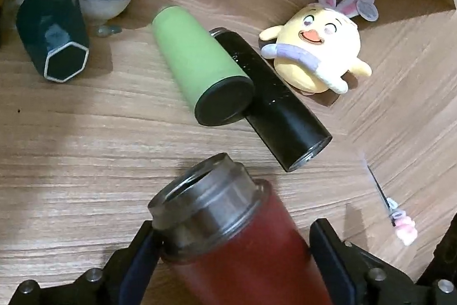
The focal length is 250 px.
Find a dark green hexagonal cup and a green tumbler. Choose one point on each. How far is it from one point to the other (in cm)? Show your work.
Dark green hexagonal cup: at (52, 32), depth ≈ 14.6 cm
Green tumbler: at (202, 73), depth ≈ 22.2 cm
Offset in the image plane ≈ 12.2 cm
Depth offset = 22.2 - 14.6 = 7.6 cm
Straight-line distance = √(offset in the image plane² + depth offset²) = √(12.2² + 7.6²) = 14.4 cm
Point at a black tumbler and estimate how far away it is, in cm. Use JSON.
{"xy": [273, 102], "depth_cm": 26.1}
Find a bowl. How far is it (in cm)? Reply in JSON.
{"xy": [107, 2], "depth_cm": 23.0}
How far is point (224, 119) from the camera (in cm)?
26.3
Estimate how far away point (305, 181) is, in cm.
29.3
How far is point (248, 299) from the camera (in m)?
0.098
